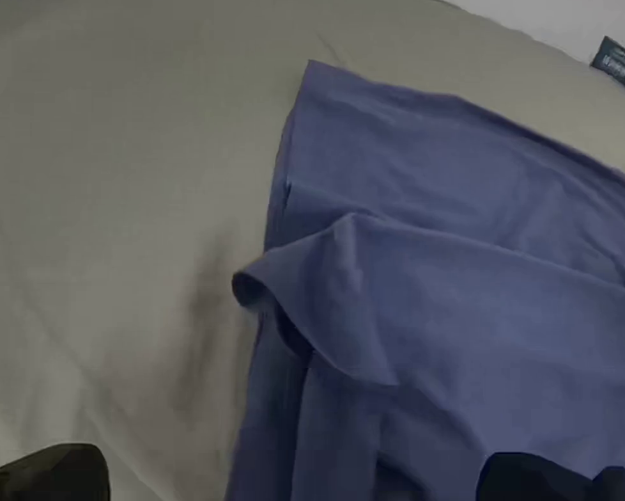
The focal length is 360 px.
[request] Can you tell how far the point at column 383, row 141 is from the camera?
[reply] 9.9 in.
[request] How far is the point at column 147, row 25 from me, looking through this camera?
[reply] 13.9 in.
[request] ok so the point at column 68, row 94 and the point at column 241, row 370, which one is further away from the camera in this shot
[reply] The point at column 68, row 94.
[request] In this picture, how far from the camera is the point at column 457, row 283?
[reply] 7.4 in.
[request] The point at column 141, row 476 or the point at column 320, row 93, which one's closer?
[reply] The point at column 141, row 476.
[request] How much distance lies between the point at column 141, row 476 and the point at column 147, row 25, point to point?
[reply] 17.8 in.
[request] In the actual world, the point at column 457, row 283 is how far from the point at column 383, row 141?
[reply] 4.7 in.
